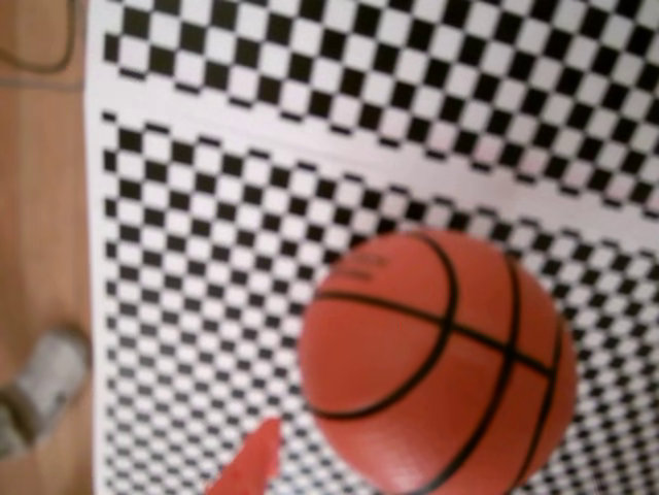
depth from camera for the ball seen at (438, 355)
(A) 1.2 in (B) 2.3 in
B
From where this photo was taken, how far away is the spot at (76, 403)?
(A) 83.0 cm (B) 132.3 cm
A
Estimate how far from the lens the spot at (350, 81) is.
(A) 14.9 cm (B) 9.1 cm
B
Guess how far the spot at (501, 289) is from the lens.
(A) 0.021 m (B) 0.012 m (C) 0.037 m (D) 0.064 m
D
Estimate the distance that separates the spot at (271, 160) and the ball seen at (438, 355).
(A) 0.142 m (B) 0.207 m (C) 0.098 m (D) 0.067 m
D
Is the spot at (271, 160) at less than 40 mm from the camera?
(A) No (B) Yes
A
